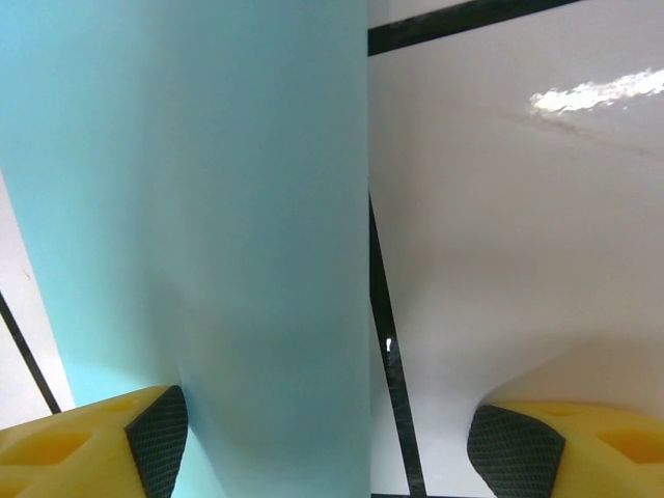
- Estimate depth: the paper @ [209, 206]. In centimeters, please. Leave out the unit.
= 7.4
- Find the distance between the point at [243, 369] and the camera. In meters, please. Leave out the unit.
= 0.085
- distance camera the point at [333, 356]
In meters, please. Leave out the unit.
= 0.080
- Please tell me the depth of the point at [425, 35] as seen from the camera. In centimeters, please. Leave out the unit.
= 6.1
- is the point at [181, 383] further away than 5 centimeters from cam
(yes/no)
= Yes.
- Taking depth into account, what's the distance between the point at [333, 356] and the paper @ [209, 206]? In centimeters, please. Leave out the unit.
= 3.7
